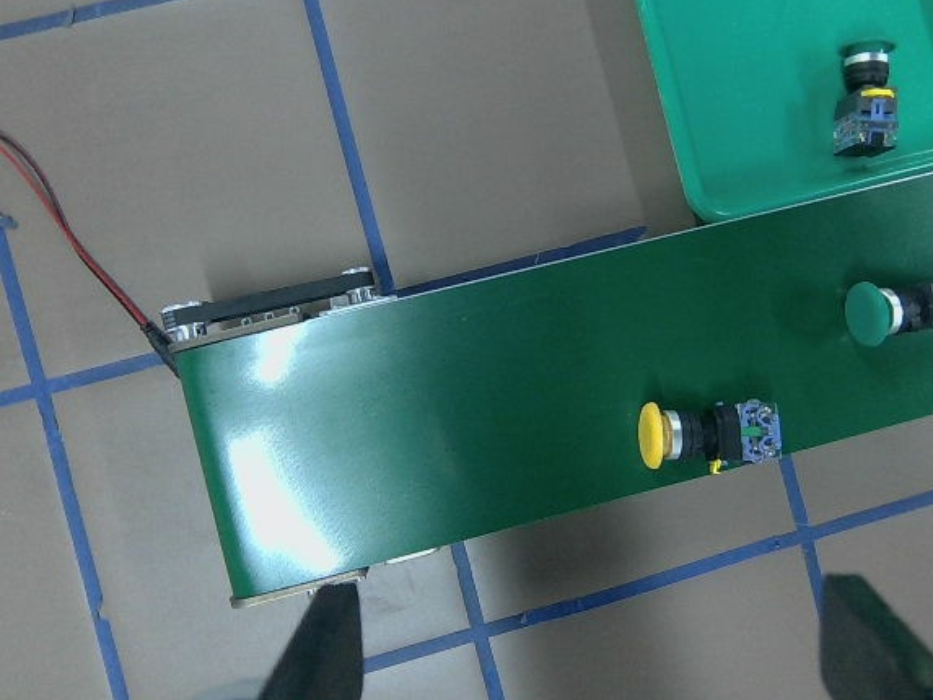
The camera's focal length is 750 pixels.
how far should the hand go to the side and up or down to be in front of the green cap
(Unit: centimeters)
19.0 centimeters right / 3.2 centimeters up
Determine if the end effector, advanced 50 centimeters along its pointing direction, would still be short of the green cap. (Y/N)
N
